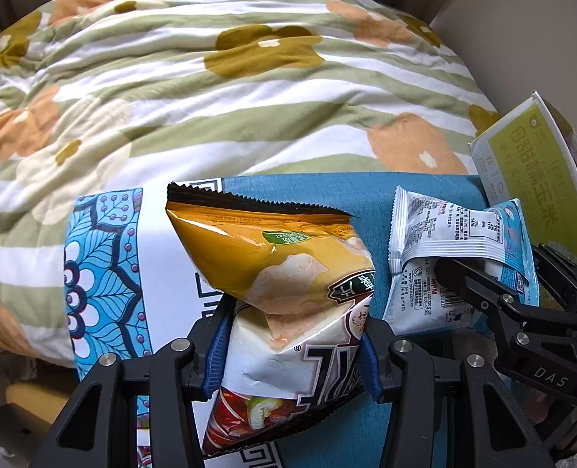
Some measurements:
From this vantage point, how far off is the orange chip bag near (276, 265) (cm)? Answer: Looks like 8 centimetres.
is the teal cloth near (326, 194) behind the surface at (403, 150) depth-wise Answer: No.
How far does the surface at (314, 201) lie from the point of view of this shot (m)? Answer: Looks like 0.18 metres.
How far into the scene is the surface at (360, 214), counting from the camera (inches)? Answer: 7 inches.
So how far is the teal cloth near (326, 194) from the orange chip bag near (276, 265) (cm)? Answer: Around 12 centimetres.
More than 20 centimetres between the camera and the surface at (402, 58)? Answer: Yes.
